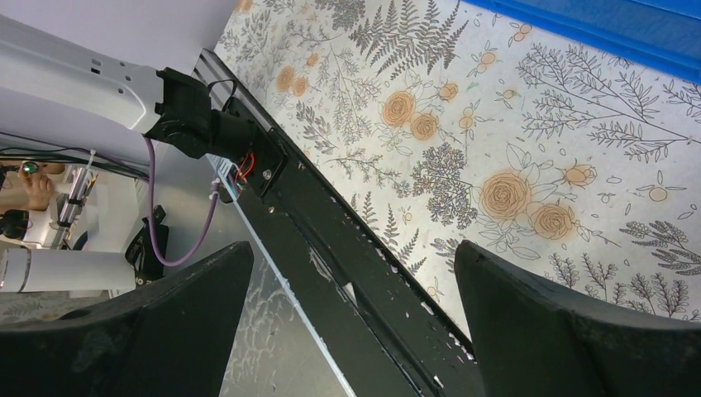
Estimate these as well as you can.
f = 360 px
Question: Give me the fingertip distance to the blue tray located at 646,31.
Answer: 209 mm

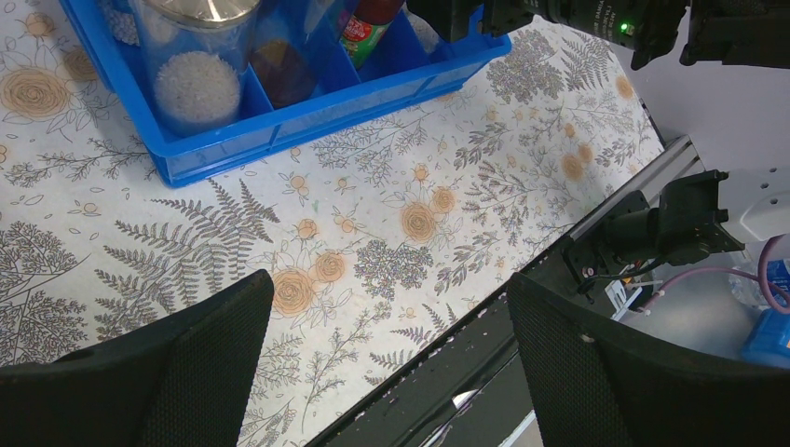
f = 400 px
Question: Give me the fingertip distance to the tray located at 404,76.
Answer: 238 mm

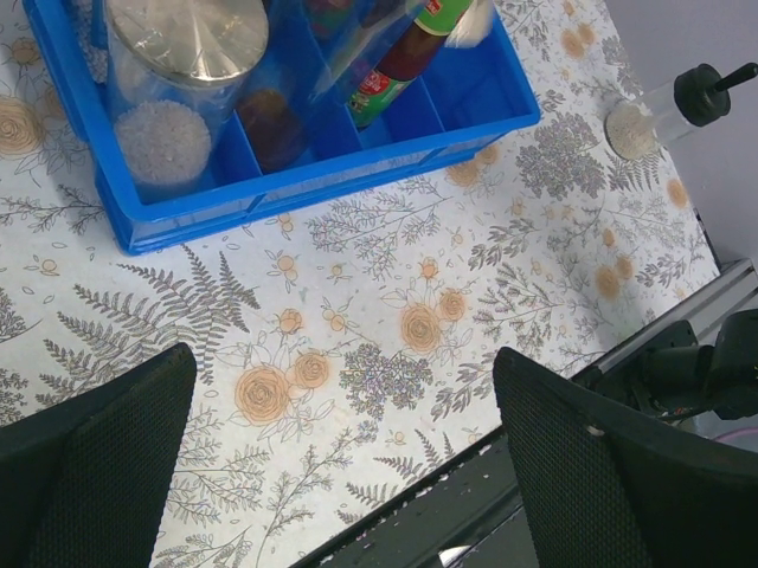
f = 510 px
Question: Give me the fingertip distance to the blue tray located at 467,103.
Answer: 401 mm

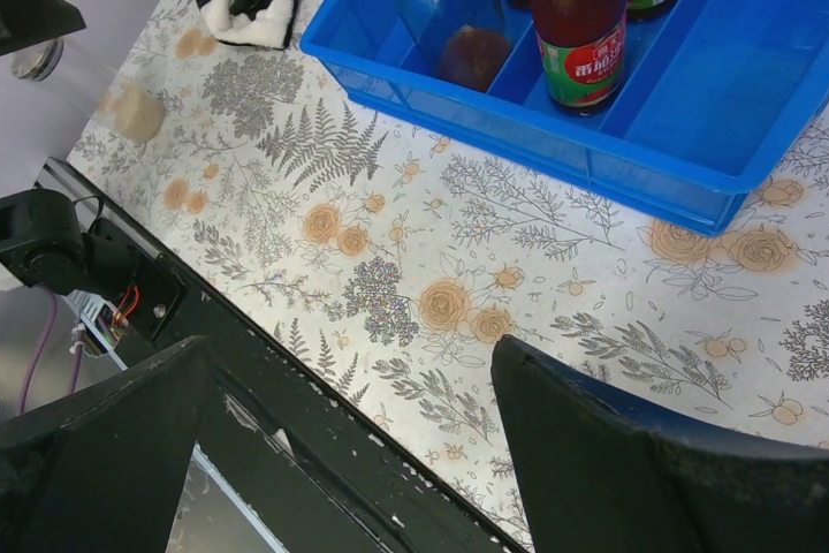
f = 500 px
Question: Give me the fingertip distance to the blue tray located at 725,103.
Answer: 341 mm

